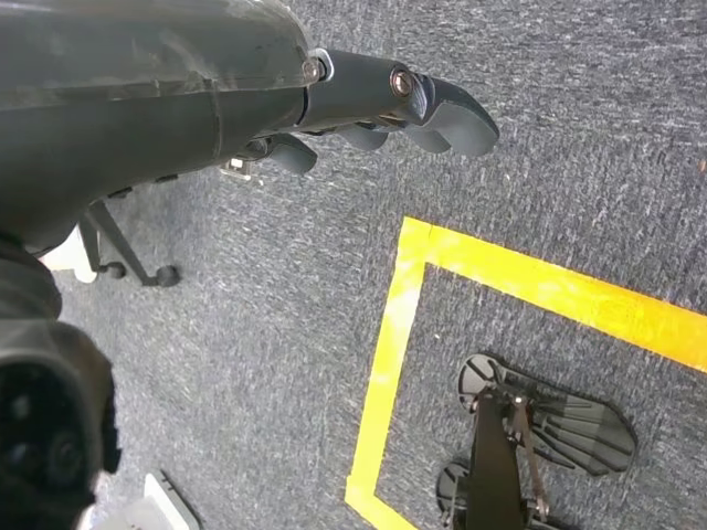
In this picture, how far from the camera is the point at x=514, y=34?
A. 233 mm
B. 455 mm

B. 455 mm

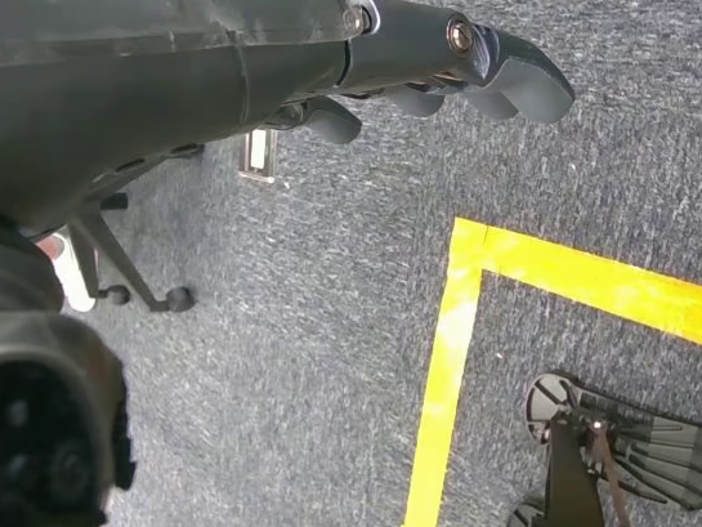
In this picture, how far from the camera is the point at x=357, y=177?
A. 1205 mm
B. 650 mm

B. 650 mm

